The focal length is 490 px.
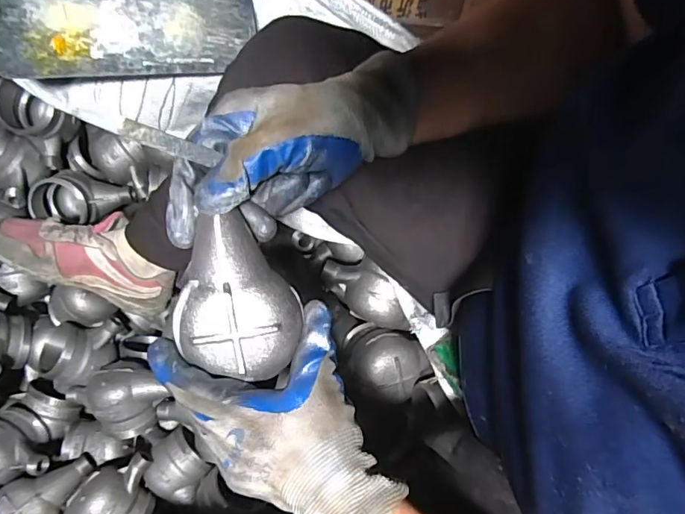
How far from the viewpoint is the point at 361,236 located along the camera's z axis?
0.462 metres

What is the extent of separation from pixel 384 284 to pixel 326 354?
23.6 centimetres

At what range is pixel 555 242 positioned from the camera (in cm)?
24.9

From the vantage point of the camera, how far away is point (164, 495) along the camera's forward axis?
591mm

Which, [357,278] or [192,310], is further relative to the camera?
[357,278]

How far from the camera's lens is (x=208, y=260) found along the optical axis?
28.9cm

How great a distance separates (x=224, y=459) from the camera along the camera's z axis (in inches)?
11.05

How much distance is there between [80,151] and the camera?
27.80 inches

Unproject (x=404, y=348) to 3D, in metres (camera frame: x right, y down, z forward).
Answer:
(0.066, 0.103, 0.529)

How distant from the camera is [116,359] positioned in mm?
651

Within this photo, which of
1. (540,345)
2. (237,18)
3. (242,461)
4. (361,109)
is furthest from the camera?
(237,18)

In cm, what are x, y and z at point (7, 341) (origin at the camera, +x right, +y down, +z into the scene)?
(-45.7, 11.7, 63.6)

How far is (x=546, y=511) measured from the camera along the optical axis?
0.210 m

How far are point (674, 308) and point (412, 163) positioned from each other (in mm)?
243

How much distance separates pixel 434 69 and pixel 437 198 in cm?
11.2

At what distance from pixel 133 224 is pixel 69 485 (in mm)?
335

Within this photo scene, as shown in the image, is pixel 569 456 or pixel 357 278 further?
pixel 357 278

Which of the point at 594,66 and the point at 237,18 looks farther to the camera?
the point at 237,18

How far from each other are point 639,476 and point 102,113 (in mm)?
566

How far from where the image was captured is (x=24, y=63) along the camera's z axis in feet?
1.473

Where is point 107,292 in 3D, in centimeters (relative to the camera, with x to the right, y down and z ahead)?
(-31.5, 5.0, 64.0)

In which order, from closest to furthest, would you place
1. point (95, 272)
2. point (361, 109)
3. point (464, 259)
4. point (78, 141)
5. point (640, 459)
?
1. point (640, 459)
2. point (361, 109)
3. point (464, 259)
4. point (95, 272)
5. point (78, 141)

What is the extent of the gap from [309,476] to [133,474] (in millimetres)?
413
